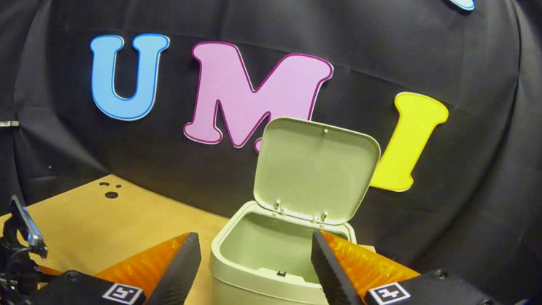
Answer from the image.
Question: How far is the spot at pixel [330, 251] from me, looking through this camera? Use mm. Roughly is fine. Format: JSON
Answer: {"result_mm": 121}

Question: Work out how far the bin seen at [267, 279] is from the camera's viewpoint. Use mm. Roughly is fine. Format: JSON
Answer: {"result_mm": 239}

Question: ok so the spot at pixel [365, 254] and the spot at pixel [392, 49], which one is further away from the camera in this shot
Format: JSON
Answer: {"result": "spot at pixel [392, 49]"}

